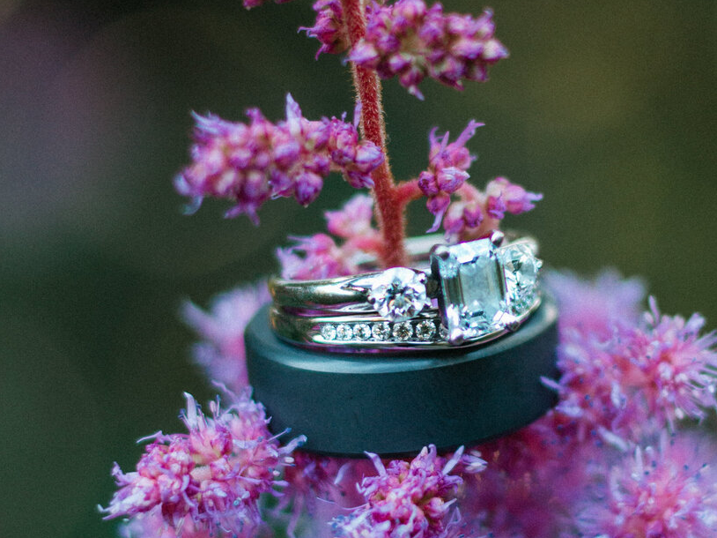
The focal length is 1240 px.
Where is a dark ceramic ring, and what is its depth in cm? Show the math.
Position in the image: (404, 389)
Edges: (255, 396), (556, 373)
Apparent size = sqrt((556 - 255)^2 + (396 - 373)^2) = 302 px
Real size: about 2.2 cm
Distance = focal length * real size / apparent size = 1240 * 2.2 / 302 = 9.0 cm
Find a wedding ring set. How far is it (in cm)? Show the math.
Position in the image: (415, 301)
Edges: (272, 323), (539, 275)
Apparent size = sqrt((539 - 272)^2 + (323 - 275)^2) = 271 px
Real size: about 1.9 cm
Distance = focal length * real size / apparent size = 1240 * 1.9 / 271 = 8.7 cm
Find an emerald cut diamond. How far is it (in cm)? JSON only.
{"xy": [472, 291], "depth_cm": 8.8}
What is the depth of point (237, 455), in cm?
8.9
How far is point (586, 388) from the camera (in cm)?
9.6
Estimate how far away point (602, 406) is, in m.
0.096
